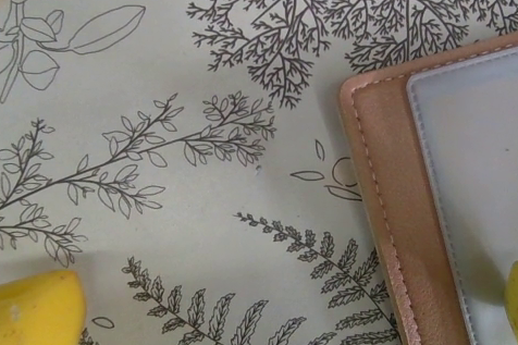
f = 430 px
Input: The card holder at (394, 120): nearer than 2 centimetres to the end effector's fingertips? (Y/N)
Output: N
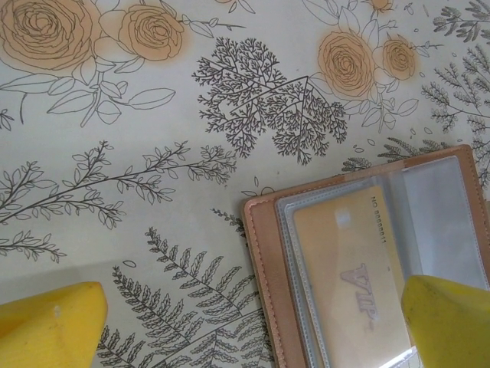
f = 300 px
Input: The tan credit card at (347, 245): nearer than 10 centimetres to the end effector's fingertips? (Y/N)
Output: Y
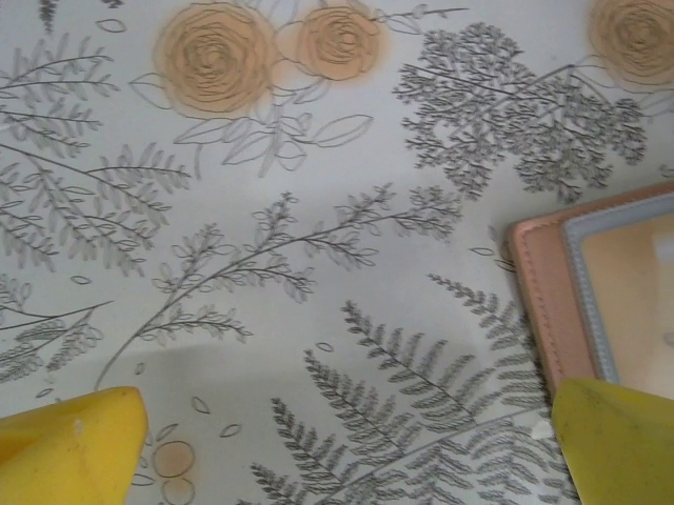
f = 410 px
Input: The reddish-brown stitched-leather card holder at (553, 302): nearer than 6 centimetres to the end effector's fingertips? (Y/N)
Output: N
